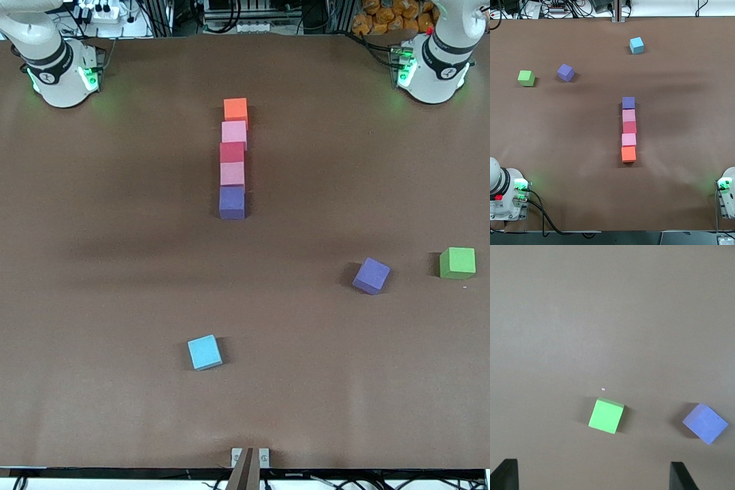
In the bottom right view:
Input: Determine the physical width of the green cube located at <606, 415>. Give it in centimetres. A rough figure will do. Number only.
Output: 6
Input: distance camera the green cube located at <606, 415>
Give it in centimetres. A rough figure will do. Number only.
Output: 55
